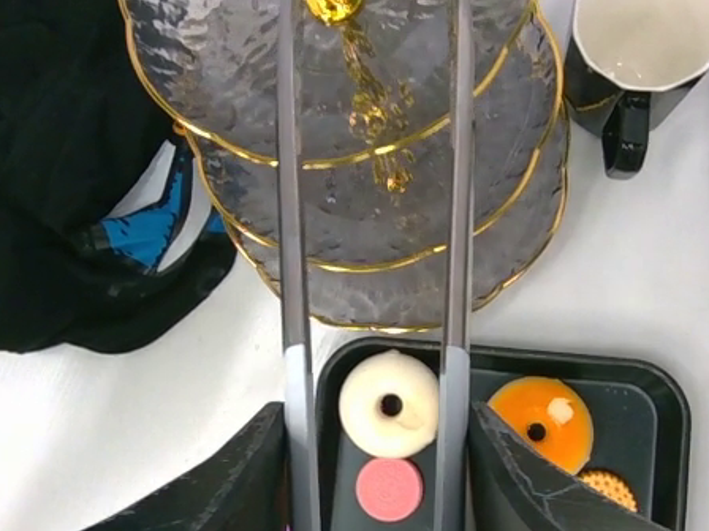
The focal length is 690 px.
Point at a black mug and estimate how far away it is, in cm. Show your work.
Location: (651, 3)
Opposite edges: (573, 10), (687, 89)
Span in the image = √((687 - 573)² + (89 - 10)²) = 139 px
True span ≈ 7.8 cm
Distance from the camera = focal length × true span / span in the image = 690 × 7.8 / 139 = 38.7 cm
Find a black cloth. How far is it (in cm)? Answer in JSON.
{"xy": [35, 133], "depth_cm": 44.0}
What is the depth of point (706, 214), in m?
0.46
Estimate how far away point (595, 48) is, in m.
0.38
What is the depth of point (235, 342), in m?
0.49
